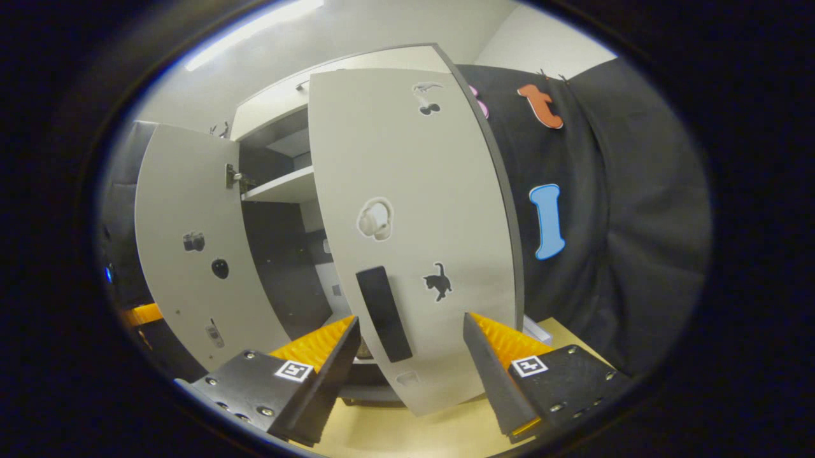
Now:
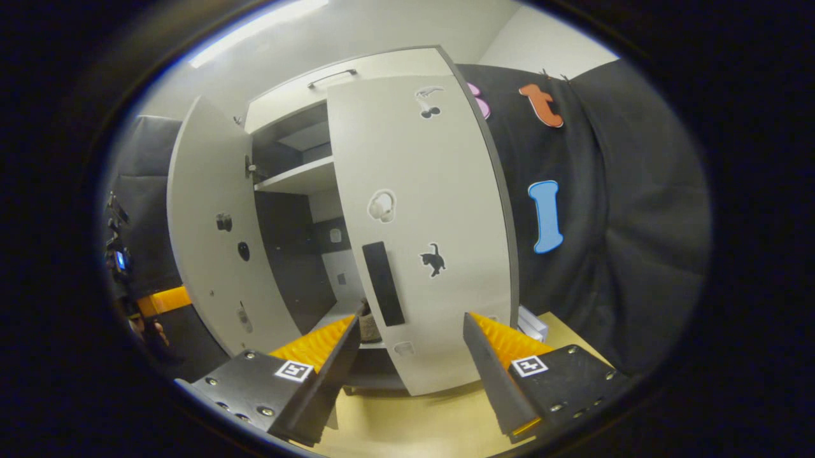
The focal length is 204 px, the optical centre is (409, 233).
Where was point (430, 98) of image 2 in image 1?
[428, 94]
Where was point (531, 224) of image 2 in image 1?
[532, 229]
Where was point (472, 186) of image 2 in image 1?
[475, 193]
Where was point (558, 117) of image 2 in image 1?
[558, 118]
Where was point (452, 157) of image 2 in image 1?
[452, 162]
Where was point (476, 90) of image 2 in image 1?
[474, 91]
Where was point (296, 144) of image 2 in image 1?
[285, 150]
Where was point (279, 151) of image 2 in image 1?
[270, 157]
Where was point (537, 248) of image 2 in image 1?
[539, 254]
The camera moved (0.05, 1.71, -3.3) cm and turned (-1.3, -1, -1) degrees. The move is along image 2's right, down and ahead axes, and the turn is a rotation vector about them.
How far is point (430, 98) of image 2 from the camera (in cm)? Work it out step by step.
Same point in image 1: (428, 94)
Lens distortion: too large to triangulate
Depth ≈ 31.0 cm
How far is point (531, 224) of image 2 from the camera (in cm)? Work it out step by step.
Same point in image 1: (532, 229)
Lens distortion: too large to triangulate
Depth ≈ 65.7 cm
